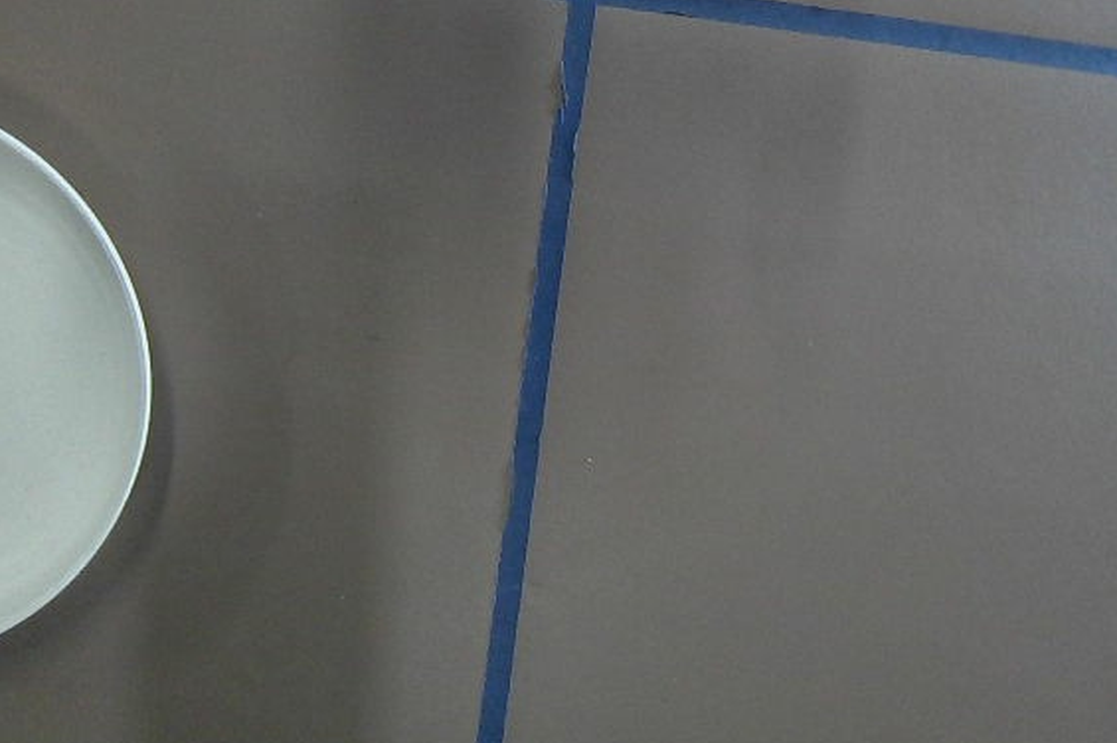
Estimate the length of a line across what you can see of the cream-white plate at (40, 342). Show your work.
Physical size ≈ 16.0 cm
Opposite edges: (41, 161), (41, 607)
Apparent size = 607 - 161 = 446 px
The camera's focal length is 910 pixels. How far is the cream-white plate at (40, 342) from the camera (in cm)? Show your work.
Depth = focal length × physical size / apparent size = 910 × 16.0 / 446 = 32.6 cm
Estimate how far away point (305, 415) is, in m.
0.345
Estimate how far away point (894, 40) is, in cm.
34.5
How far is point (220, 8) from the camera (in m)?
0.334
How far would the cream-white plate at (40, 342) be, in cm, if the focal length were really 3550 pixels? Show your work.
Depth = focal length × physical size / apparent size = 3550 × 16.0 / 446 = 127.4 cm
